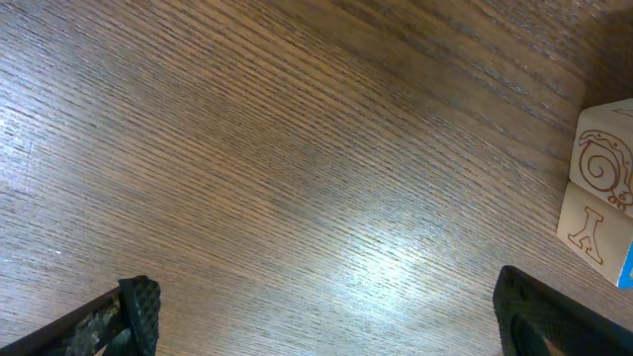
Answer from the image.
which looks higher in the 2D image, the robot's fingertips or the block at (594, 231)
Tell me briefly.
The block at (594, 231) is higher in the 2D image.
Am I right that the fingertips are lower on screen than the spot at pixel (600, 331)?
No.
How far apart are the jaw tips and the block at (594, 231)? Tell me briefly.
About 10.9 centimetres from the block at (594, 231).
